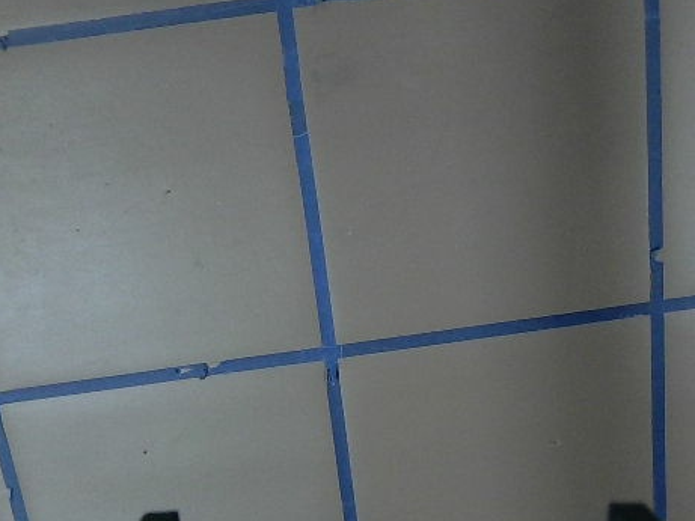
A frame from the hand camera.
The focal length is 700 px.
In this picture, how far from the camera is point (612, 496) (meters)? about 0.548 metres
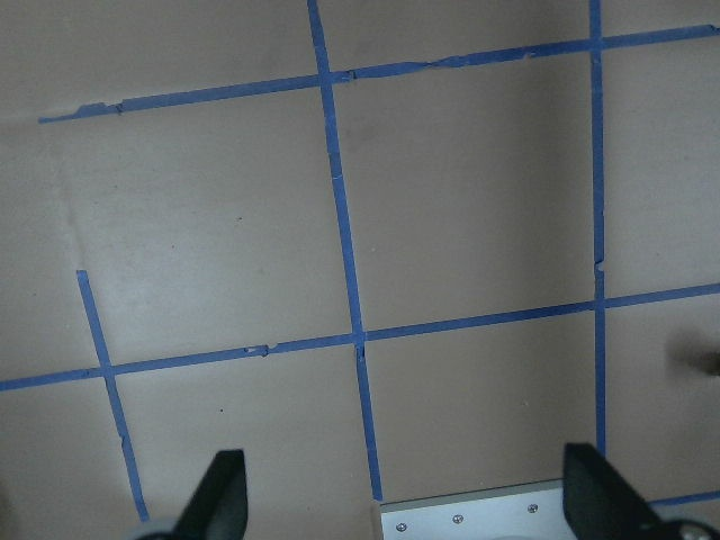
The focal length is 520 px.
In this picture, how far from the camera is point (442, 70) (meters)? about 0.456 metres
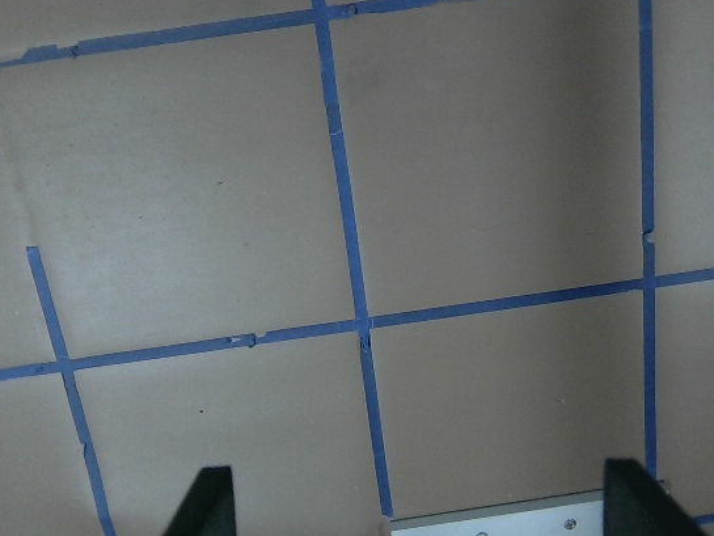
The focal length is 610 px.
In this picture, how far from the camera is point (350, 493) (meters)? about 0.550 metres
